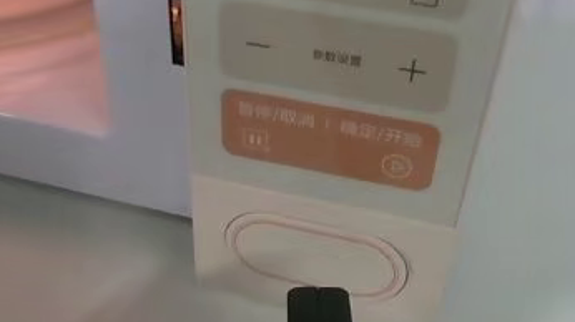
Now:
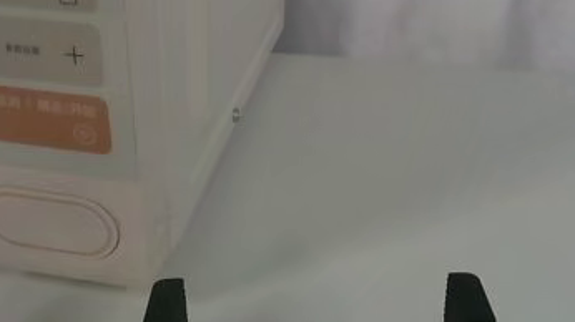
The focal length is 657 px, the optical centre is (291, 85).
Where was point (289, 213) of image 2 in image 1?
[537, 225]
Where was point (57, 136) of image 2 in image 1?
[356, 165]
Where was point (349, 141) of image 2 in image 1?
[574, 130]
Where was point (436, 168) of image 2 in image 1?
out of view
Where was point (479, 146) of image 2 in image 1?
out of view
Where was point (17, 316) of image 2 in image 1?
out of view
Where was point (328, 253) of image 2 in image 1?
out of view
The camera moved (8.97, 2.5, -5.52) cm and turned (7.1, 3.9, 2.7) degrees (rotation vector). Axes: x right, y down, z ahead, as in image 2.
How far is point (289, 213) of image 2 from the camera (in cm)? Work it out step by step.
Same point in image 1: (537, 225)
Lens distortion: small
With the camera's turn undone = (537, 225) rotated by (-7.1, -3.9, -2.7) degrees = (503, 297)
Shift in x = 503 - 289 = 214 px
Pixels from centre = 503 - 291 = 212 px
Depth = (focal length * move right - pixels from centre * move ahead) / shift = (657 * 8.97 - 212 * (-5.52)) / 214 = (5893.29 - (-1170.24)) / 214 = 7063.53 / 214 = 33.0 cm
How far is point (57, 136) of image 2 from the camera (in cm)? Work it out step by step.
Same point in image 1: (356, 165)
Lens distortion: small
With the camera's turn undone = (356, 165) rotated by (-7.1, -3.9, -2.7) degrees = (318, 247)
Shift in x = 318 - 57 = 261 px
Pixels from centre = 318 - 291 = 27 px
Depth = (focal length * move right - pixels from centre * move ahead) / shift = (657 * 8.97 - 27 * (-5.52)) / 261 = (5893.29 - (-149.04)) / 261 = 6042.33 / 261 = 23.2 cm
